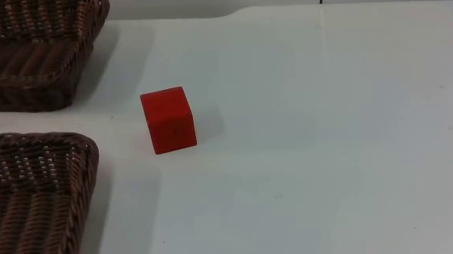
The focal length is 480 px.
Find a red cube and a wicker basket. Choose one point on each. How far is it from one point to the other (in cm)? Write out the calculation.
Red cube: at (167, 111), depth ≈ 51.6 cm
Wicker basket: at (44, 172), depth ≈ 48.9 cm
Gap across the image ≈ 13.6 cm
Depth gap = 51.6 − 48.9 = 2.7 cm
Straight-line distance = √(gap across the image² + depth gap²) = √(13.6² + 2.7²) = 13.9 cm
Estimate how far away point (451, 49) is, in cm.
64.6
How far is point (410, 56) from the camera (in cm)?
64.0
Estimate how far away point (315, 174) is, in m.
0.515
